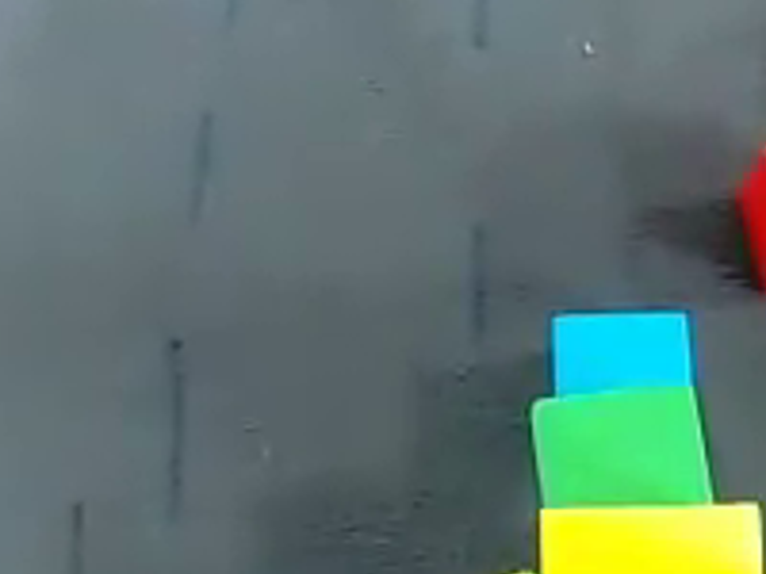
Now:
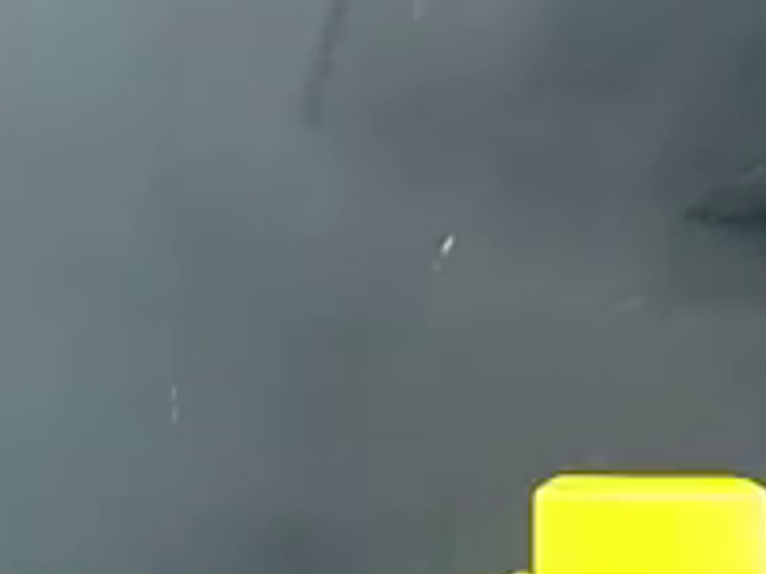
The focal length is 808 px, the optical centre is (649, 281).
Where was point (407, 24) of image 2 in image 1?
[142, 559]
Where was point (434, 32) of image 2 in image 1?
[168, 570]
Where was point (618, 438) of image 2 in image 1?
out of view
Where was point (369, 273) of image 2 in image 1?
out of view
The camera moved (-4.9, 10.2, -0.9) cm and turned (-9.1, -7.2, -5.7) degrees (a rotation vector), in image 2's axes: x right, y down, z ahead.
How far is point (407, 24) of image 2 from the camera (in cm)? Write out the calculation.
In image 1: (142, 559)
Lens distortion: too large to triangulate
Depth ≈ 20.7 cm
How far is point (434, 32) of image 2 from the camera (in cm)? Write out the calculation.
In image 1: (168, 570)
Lens distortion: too large to triangulate
Depth ≈ 20.6 cm
